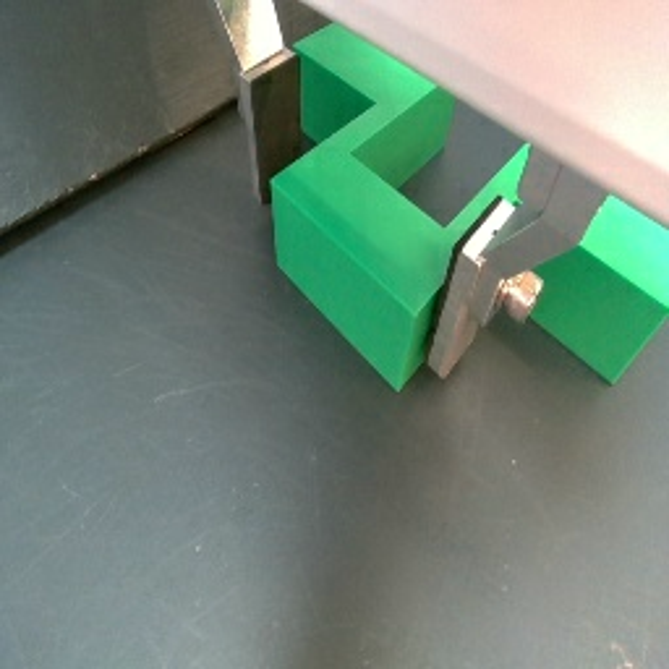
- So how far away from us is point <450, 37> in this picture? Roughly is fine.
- 67 mm.
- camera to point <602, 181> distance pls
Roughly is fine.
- 61 mm.
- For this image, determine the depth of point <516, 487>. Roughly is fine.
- 121 mm.
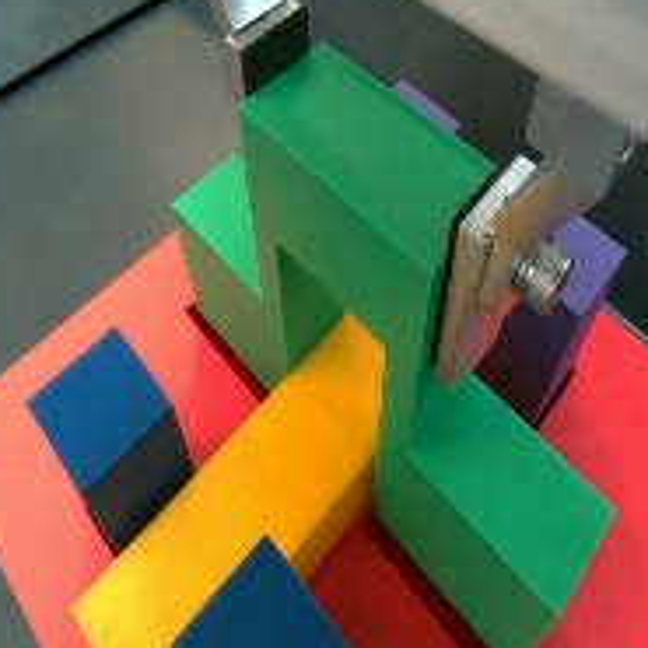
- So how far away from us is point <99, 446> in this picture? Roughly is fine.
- 149 mm.
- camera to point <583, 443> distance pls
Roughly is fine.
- 211 mm.
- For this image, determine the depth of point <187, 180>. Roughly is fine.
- 357 mm.
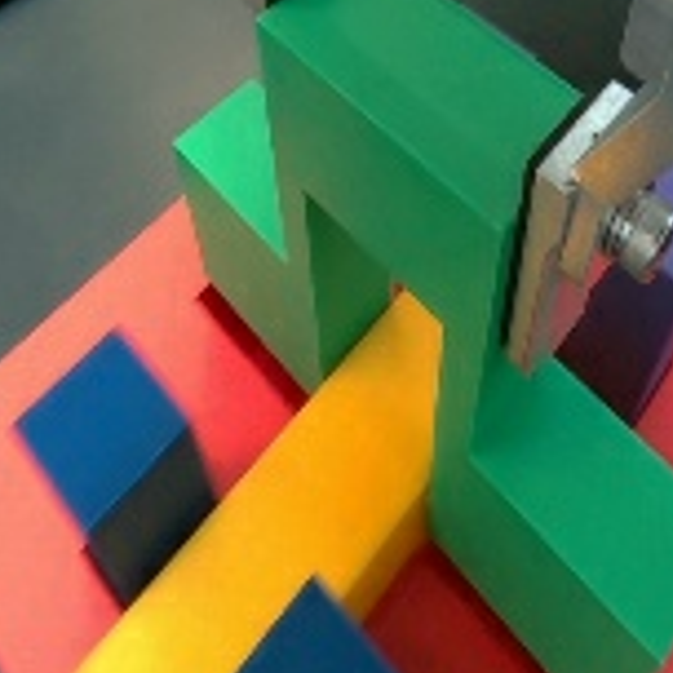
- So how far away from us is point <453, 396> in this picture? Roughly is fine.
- 147 mm.
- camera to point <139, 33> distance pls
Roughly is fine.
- 398 mm.
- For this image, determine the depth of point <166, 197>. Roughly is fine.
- 343 mm.
